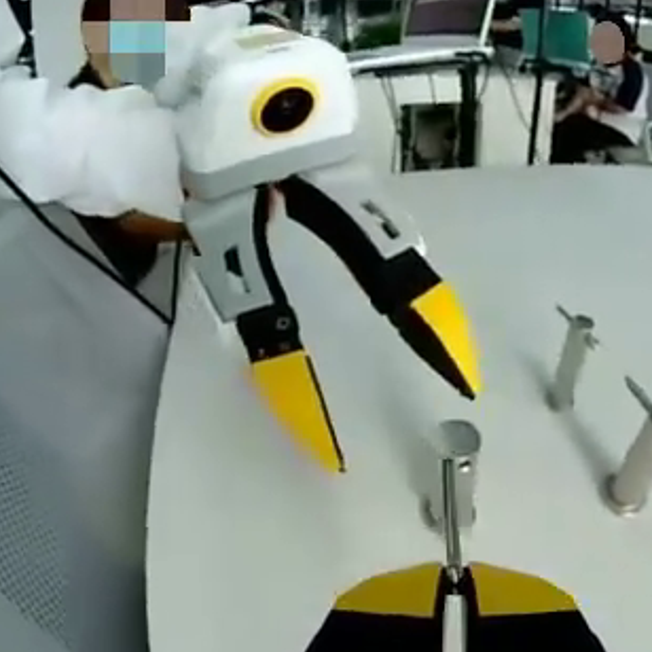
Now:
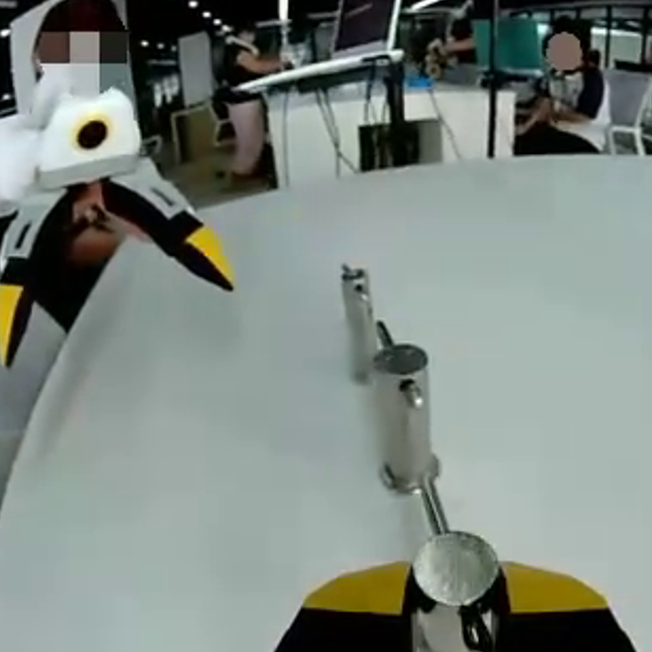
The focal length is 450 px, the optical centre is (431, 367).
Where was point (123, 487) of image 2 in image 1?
[332, 528]
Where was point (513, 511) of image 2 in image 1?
out of view
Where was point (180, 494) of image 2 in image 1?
[409, 532]
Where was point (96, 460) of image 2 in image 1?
[280, 496]
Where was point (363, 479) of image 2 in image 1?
[584, 508]
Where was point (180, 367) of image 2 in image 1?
[351, 388]
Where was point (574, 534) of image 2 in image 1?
out of view
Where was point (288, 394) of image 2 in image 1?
[489, 425]
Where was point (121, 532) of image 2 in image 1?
[348, 578]
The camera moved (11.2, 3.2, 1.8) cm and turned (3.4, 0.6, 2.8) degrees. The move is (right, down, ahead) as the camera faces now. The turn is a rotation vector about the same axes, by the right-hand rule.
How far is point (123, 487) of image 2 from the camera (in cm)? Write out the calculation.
Same point in image 1: (332, 528)
Lens distortion: too large to triangulate
Estimated depth ≈ 18.6 cm
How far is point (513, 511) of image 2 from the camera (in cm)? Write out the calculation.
Same point in image 1: out of view, so can't triangulate
Estimated depth ≈ 18.0 cm
